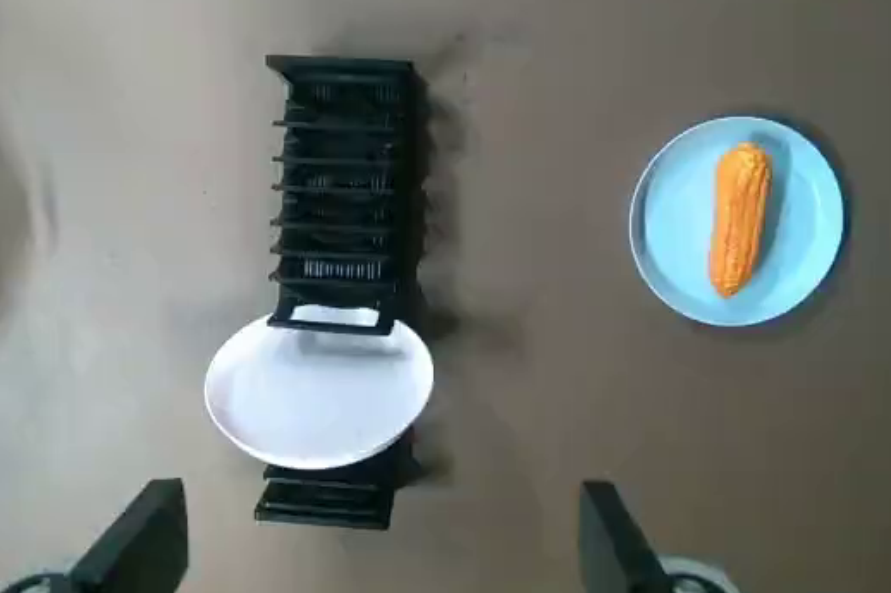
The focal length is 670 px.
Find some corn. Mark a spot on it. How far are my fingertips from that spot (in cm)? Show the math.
Where the fingertips would meet: at (387, 487), depth ≈ 15.6 cm
Corn: at (735, 215), depth ≈ 56.0 cm
Forward = object depth − fingertip depth = 56.0 − 15.6 = 40.4 cm
Right of the fingertips ≈ 27.2 cm
Down from the fingertips ≈ -8.7 cm
Total distance = √(forward² + right² + down²) = √(40.4² + 27.2² + (-8.7)²) = 49.5 cm
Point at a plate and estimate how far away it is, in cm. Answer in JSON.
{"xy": [669, 260], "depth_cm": 60.6}
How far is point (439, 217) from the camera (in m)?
0.620
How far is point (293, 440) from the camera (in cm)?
50.2
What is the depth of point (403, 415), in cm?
51.8
